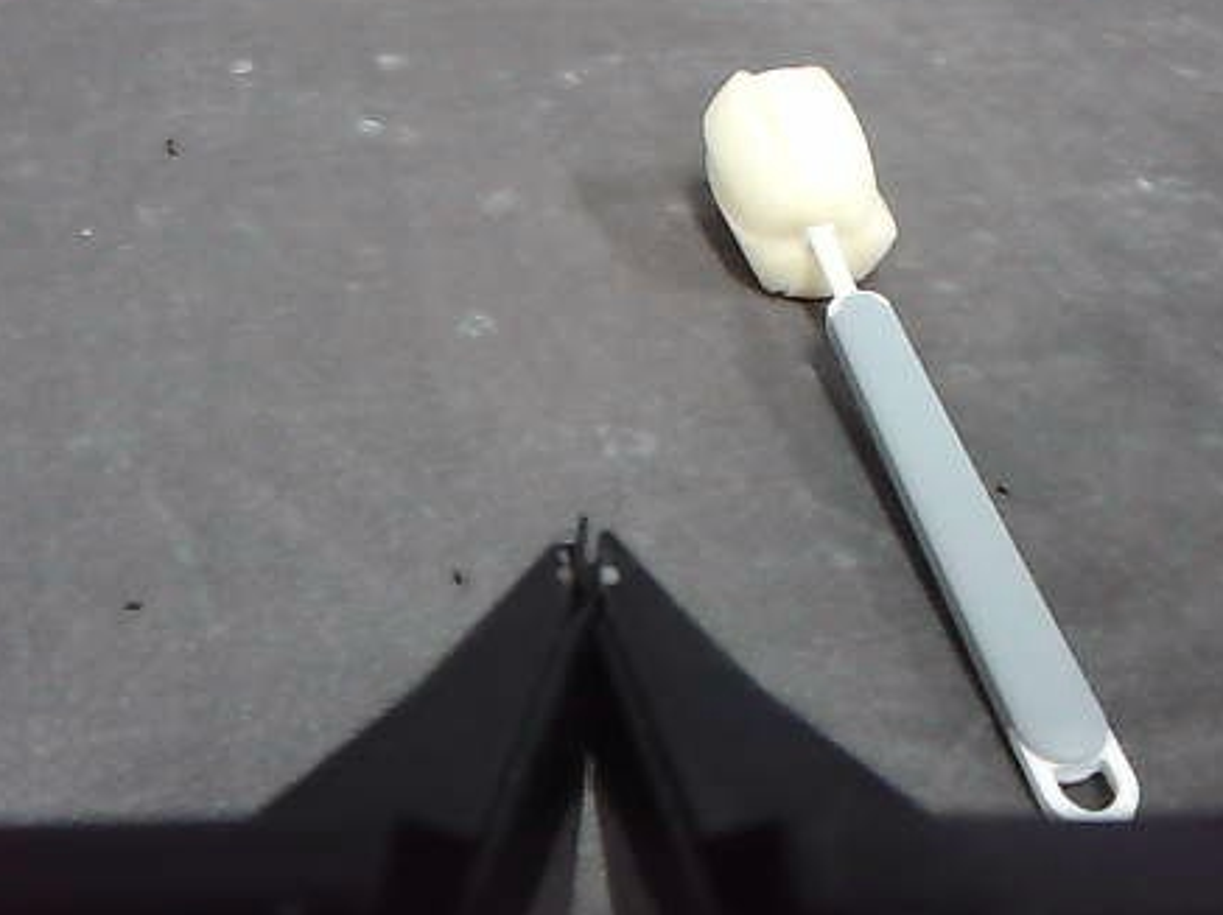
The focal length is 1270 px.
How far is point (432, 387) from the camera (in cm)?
36.3
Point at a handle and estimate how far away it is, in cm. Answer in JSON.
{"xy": [1053, 720], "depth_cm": 25.7}
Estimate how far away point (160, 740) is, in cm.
25.4
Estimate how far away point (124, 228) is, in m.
0.432
